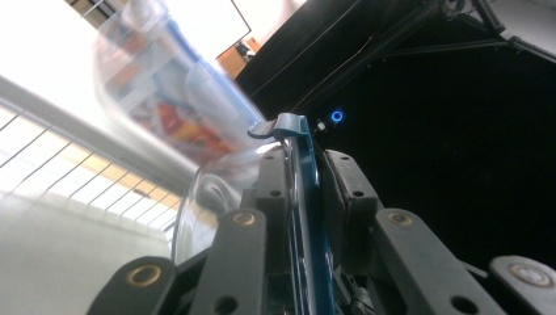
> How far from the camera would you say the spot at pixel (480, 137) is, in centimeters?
Approximately 133.5 cm
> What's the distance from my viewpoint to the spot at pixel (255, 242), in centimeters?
Approximately 6.2 cm
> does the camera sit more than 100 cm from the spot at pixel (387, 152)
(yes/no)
Yes
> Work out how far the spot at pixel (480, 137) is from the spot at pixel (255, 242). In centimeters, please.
Approximately 159.9 cm
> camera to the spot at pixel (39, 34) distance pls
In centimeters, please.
Approximately 17.9 cm
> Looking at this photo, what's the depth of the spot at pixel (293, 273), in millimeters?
Approximately 82 mm
